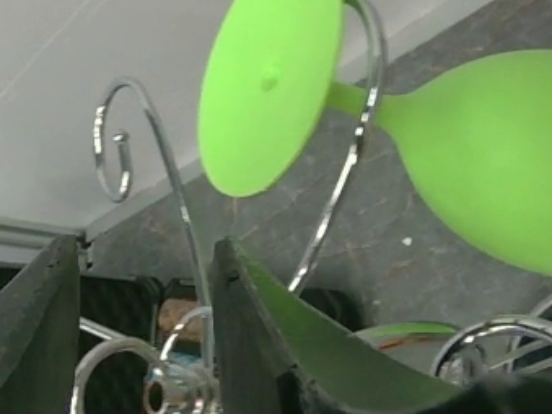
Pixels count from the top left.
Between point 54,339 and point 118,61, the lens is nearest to point 54,339.
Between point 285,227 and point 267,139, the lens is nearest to point 267,139.
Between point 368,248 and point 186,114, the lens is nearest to point 368,248.
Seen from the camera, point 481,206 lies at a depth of 23.8 centimeters.
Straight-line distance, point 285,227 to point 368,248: 9.7 centimeters.
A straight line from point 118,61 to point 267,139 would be 43.6 centimeters long.
